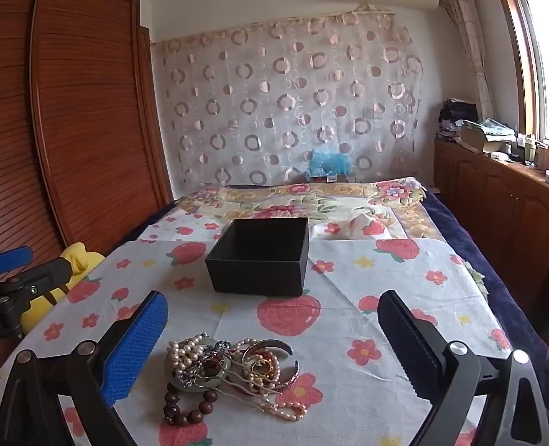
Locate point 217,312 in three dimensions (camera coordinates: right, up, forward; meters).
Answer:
(-0.074, -0.118, 0.318)

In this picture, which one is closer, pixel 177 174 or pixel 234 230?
pixel 234 230

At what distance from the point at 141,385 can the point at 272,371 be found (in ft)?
0.477

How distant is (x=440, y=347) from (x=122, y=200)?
1319 mm

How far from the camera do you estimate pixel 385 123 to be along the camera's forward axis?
1877 millimetres

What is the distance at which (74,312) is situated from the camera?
31.4 cm

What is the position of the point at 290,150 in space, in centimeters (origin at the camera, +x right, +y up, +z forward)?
(13.9, 61.9, 213.3)

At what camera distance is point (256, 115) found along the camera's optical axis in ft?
6.676

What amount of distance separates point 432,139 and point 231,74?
1.831 meters

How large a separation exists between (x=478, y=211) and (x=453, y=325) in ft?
5.103

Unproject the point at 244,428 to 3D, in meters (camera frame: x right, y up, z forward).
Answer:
(-0.026, -0.181, 0.172)

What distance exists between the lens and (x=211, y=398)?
0.196 m

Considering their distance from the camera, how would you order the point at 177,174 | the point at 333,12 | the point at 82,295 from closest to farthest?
the point at 82,295, the point at 333,12, the point at 177,174

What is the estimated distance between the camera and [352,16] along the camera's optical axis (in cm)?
153.4

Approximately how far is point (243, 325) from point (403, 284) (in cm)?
22.1

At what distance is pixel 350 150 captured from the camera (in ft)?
6.751

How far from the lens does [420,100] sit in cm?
173.4

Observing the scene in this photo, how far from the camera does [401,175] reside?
202.8 cm

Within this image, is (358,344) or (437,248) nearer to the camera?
(358,344)

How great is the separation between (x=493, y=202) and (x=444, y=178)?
0.707 metres

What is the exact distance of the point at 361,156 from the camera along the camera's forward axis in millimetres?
2049

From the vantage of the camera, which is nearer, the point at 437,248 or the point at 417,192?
the point at 437,248

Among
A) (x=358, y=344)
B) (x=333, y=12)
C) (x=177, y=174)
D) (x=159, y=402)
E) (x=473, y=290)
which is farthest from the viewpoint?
(x=177, y=174)
